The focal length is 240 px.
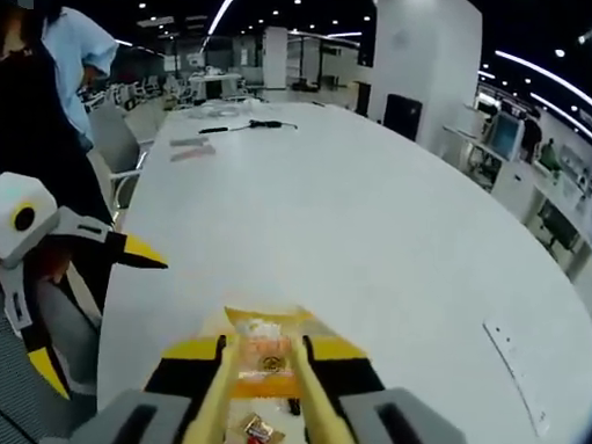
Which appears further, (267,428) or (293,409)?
(293,409)

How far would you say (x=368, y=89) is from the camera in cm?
298.8

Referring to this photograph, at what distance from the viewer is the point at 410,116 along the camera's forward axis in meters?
2.26

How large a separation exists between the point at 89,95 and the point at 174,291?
224.19 inches

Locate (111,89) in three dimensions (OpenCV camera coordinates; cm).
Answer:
(-409.4, -314.4, 377.2)

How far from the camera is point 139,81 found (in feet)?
14.73

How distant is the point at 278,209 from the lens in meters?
0.50

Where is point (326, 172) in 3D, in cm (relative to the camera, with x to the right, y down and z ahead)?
(8.5, -13.8, 66.2)

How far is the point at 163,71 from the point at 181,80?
2.111ft

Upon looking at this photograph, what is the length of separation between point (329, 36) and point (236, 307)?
286.37 inches

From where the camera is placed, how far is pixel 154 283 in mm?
312

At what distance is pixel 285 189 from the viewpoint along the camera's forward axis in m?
0.56

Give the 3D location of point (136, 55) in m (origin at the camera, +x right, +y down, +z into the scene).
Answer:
(-3.836, -4.327, 4.053)

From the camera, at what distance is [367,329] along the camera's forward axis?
29.7 centimetres

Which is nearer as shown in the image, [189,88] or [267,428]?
[267,428]

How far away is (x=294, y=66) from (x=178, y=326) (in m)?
7.04

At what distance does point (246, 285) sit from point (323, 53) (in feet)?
23.37

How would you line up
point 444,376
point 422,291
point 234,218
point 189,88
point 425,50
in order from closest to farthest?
point 444,376 < point 422,291 < point 234,218 < point 425,50 < point 189,88

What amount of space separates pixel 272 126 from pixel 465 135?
6.721 feet

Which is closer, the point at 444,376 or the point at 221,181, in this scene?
the point at 444,376

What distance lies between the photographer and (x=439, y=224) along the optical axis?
0.52 meters

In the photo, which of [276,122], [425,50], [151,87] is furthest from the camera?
[151,87]

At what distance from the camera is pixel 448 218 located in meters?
0.55
